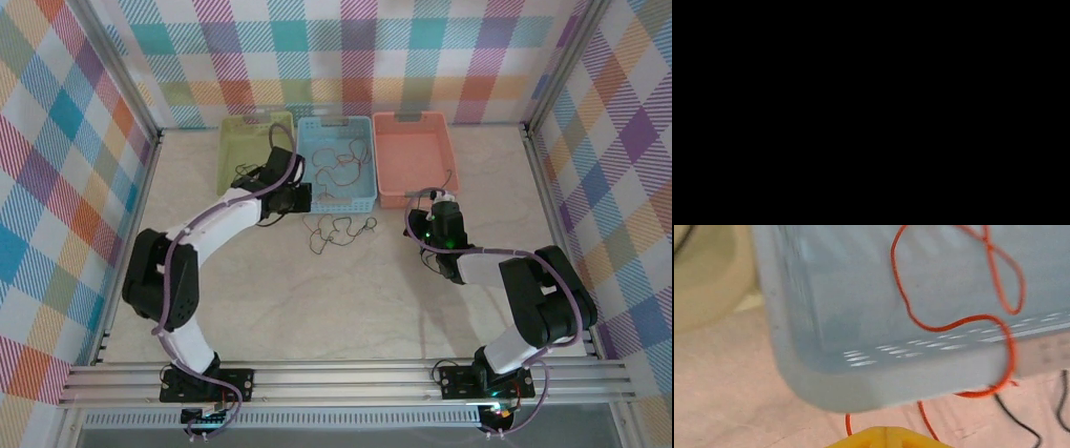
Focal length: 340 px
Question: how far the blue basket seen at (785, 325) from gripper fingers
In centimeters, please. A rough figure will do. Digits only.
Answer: 4

